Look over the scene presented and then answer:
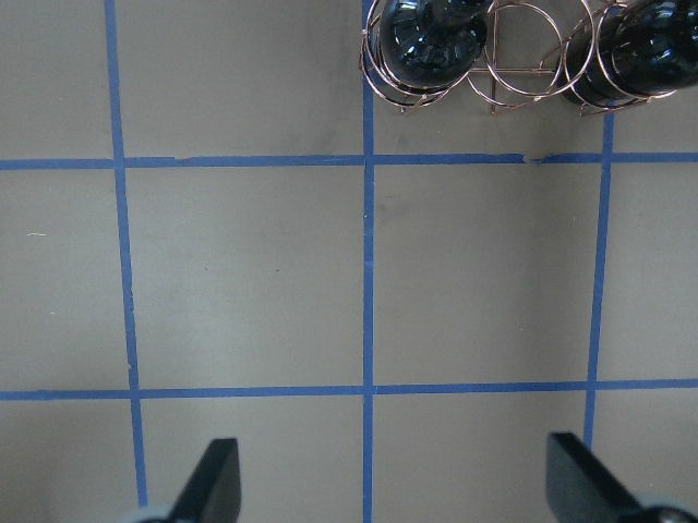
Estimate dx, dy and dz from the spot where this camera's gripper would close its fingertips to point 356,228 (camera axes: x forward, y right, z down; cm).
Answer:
(34.9, -1.0, -9.0)

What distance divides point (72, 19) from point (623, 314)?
0.620m

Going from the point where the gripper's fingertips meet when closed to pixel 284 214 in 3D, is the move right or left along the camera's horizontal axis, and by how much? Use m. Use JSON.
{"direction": "left", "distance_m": 0.082}

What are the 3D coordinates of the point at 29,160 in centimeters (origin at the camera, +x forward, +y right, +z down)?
(49.1, -31.9, -9.5)

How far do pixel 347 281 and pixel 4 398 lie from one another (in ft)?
1.256

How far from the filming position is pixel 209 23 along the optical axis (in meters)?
0.475

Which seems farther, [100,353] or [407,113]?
[100,353]

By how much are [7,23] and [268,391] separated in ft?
1.439

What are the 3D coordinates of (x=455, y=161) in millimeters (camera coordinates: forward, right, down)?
(500, 99, -96)

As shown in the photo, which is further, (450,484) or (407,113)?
(450,484)

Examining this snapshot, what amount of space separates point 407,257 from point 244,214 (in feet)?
0.556

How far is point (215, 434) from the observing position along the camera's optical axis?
1.772 feet

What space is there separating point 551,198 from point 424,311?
171mm

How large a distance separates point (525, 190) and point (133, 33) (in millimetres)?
408

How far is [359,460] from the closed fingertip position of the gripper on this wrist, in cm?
42.0

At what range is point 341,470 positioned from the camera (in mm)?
549

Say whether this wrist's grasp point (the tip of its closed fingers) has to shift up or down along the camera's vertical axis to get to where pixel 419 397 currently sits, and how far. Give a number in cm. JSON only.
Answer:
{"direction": "down", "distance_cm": 8.9}

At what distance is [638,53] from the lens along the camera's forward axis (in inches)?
13.39

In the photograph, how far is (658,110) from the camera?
1.627 ft

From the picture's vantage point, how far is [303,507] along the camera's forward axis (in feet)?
1.823

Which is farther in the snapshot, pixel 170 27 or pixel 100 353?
pixel 100 353

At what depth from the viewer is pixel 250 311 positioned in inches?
20.45

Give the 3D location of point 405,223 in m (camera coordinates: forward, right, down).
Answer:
(0.509, 0.050, -0.034)

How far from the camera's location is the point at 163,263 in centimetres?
51.0

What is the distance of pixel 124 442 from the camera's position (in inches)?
21.24
